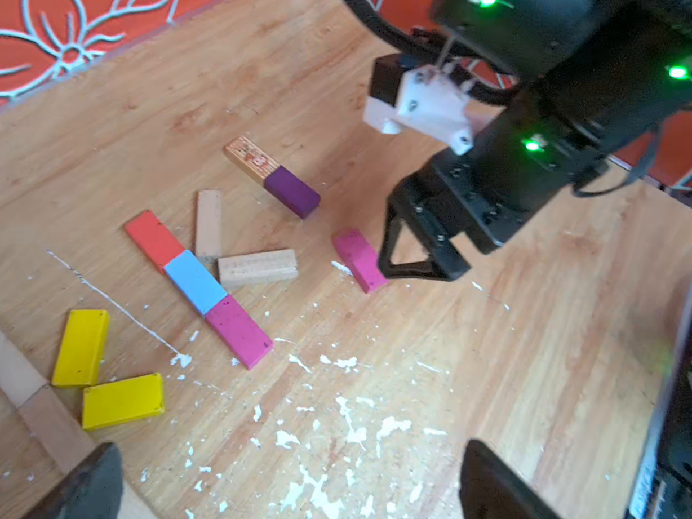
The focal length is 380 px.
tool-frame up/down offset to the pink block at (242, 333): 13 centimeters down.
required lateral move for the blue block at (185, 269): Left.
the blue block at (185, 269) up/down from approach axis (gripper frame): 9 centimeters down.
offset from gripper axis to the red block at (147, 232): 14 centimeters left, then 7 centimeters down.
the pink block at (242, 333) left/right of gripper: Left.
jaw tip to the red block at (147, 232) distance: 32 centimeters.
